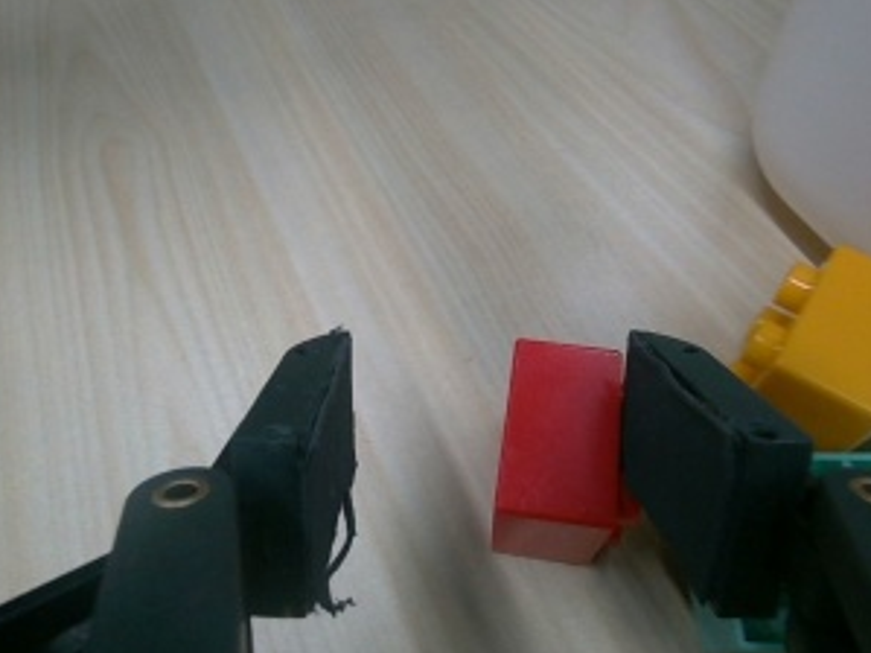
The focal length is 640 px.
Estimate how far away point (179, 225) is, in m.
0.17
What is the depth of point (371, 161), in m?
0.18
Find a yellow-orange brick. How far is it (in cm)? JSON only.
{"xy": [852, 339], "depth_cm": 10.9}
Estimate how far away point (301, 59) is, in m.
0.21
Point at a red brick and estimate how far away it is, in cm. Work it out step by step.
Position in the image: (560, 438)
Endpoints: (503, 446), (619, 458)
Size in pixels = √((619 - 503)² + (458 - 446)²) = 117 px
Real size ≈ 1.7 cm
Depth = focal length × real size / size in pixels = 640 × 1.7 / 117 = 9.3 cm
